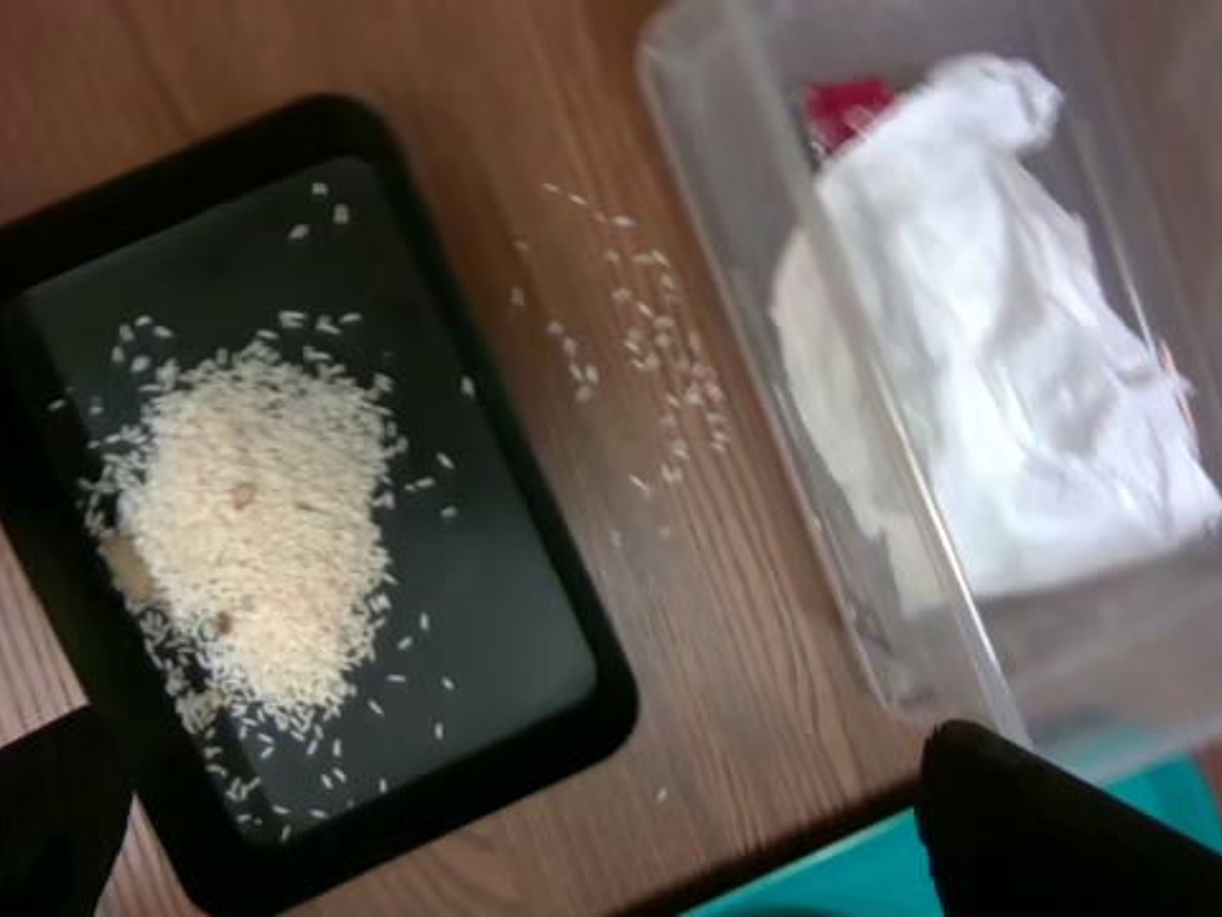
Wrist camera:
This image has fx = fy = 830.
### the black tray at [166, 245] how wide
20.2 cm

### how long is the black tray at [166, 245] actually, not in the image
29.8 cm

